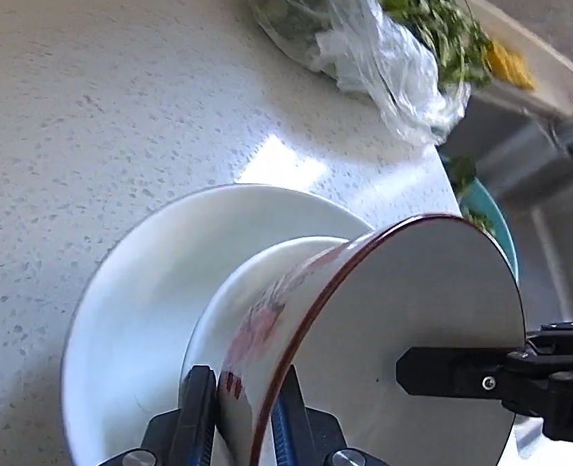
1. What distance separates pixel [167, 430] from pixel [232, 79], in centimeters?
24.3 centimeters
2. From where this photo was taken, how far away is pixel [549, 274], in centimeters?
88.7 centimeters
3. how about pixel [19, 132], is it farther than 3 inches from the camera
yes
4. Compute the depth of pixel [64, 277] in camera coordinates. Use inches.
6.8 inches
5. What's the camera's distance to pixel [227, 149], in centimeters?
24.7 centimeters
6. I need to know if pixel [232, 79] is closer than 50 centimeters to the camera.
yes
